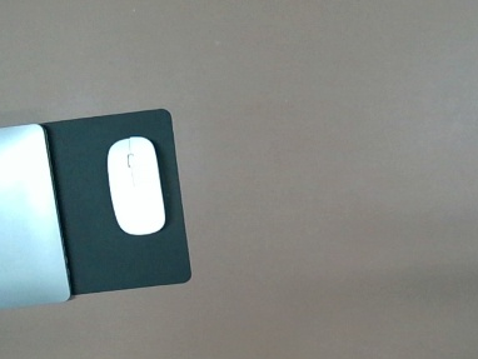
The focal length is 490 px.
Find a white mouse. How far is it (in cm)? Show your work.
Position in the image: (133, 173)
Opposite edges: (128, 138), (142, 234)
Size in the image = √((142 − 128)² + (234 − 138)²) = 97 px
True size ≈ 11.2 cm
Depth = focal length × true size ÷ size in the image = 490 × 11.2 ÷ 97 = 56.6 cm
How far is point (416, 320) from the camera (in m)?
0.59
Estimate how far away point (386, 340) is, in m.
0.60
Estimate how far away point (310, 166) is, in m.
0.57
